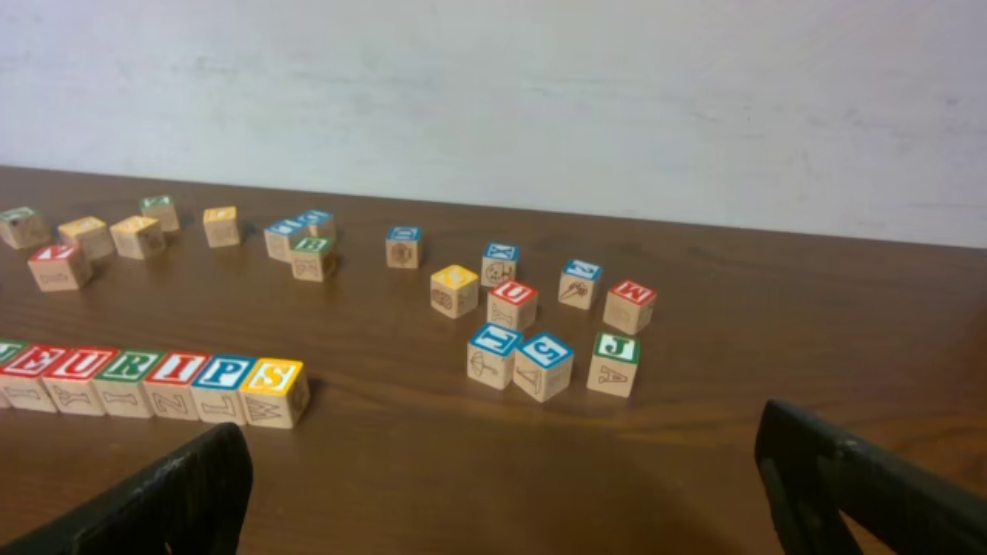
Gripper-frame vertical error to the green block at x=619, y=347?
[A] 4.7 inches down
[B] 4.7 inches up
A
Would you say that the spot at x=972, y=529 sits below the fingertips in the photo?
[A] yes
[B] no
A
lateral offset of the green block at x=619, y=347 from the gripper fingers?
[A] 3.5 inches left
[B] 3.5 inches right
B
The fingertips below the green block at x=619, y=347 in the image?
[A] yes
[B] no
A
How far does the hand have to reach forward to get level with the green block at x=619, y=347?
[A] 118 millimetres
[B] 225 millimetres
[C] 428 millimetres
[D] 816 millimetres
B
